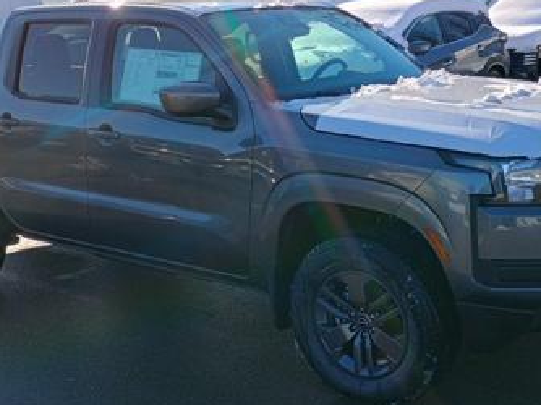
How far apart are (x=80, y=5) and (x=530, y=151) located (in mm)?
2868

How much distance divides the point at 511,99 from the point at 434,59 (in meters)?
6.92

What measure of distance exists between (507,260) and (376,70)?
70.4 inches

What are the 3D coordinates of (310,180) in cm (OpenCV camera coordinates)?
(18, -10, 439)

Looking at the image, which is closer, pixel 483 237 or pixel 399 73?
pixel 483 237

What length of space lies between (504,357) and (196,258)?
66.9 inches

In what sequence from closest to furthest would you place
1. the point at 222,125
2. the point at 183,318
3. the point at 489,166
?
1. the point at 489,166
2. the point at 222,125
3. the point at 183,318

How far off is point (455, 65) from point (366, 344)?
768 centimetres

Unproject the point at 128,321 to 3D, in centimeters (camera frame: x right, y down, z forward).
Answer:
(-86, 73, 583)

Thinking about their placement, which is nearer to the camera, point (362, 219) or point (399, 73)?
point (362, 219)

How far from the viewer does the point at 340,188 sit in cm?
431

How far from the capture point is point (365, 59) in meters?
5.50

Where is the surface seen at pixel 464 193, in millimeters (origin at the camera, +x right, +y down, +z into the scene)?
(807, -37, 3979)

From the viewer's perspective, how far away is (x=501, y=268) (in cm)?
400

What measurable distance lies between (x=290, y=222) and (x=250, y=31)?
1142 millimetres

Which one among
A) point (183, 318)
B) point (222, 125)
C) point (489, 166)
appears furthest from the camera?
point (183, 318)

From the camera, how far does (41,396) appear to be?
4.80m

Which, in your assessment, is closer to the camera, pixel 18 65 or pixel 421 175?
pixel 421 175

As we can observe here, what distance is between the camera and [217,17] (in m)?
5.08

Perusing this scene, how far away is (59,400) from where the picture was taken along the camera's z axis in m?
4.73

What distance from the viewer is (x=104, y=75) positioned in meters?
5.35

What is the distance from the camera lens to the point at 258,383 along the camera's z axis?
4.83 meters

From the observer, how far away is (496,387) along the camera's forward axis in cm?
463
